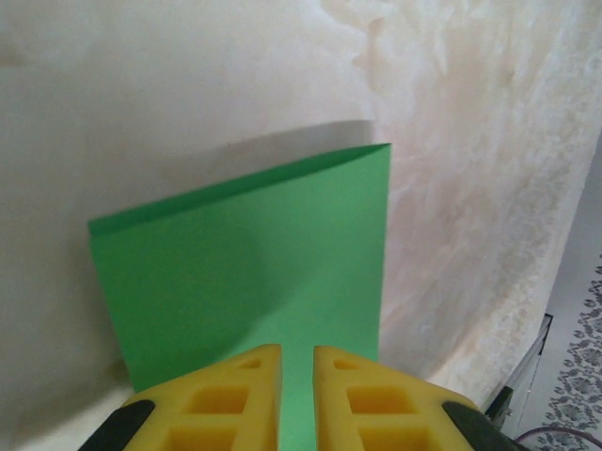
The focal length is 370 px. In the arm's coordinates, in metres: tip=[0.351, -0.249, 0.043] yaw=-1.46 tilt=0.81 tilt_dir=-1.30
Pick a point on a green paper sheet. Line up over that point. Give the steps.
Green paper sheet: at (222, 270)
Where the gripper would land: (249, 331)
Error right in the image ≈ -0.009 m
Error up in the image ≈ 0.023 m
Image right, in the arm's axes = (cos(yaw), sin(yaw)) = (cos(-1.46), sin(-1.46)) = (0.111, -0.994)
Image up, in the arm's axes = (-sin(yaw), cos(yaw)) = (0.994, 0.111)
Move = error right · image right + error up · image up = -0.009 · (0.111, -0.994) + 0.023 · (0.994, 0.111) = (0.022, 0.011) m
Goal = tip + move = (0.351, -0.249) + (0.022, 0.011) = (0.373, -0.238) m
Distance to move = √(0.022² + 0.011²) = 0.025 m
Already lined up (within 0.02 m)? 0.025 ≥ 0.02, so no
